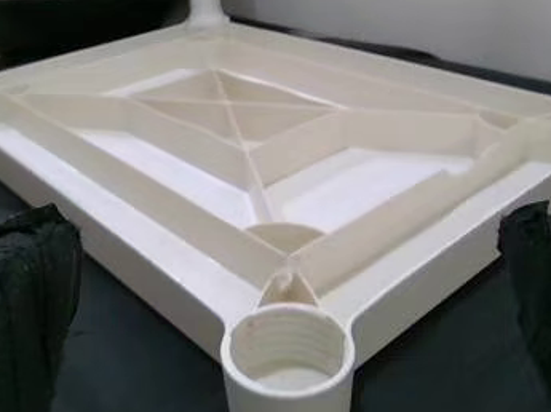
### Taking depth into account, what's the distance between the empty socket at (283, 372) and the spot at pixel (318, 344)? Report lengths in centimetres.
2.0 cm

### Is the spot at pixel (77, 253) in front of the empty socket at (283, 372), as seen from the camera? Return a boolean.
true

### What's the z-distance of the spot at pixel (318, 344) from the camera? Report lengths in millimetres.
294 mm

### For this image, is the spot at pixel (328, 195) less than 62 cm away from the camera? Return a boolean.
true

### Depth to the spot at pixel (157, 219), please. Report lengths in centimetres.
39.0 cm

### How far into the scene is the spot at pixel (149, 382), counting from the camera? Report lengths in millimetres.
319 mm

